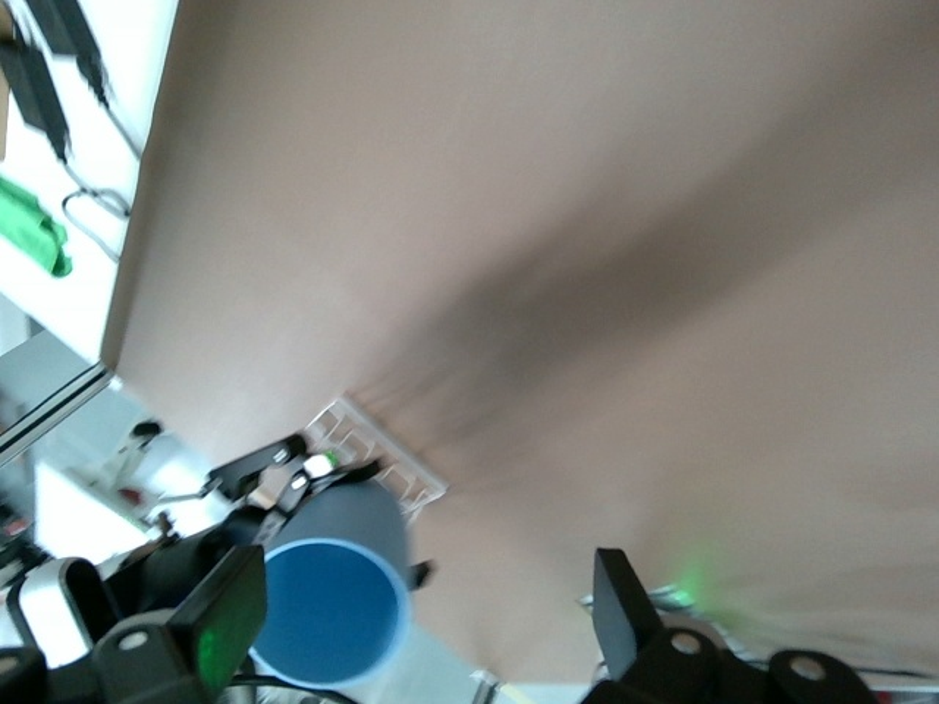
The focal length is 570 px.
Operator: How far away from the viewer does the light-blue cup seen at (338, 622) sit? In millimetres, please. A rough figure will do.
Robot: Roughly 297 mm.
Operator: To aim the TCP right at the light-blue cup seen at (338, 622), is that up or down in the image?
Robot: The gripper should go down.
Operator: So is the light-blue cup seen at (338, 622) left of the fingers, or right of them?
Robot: I'm going with left.
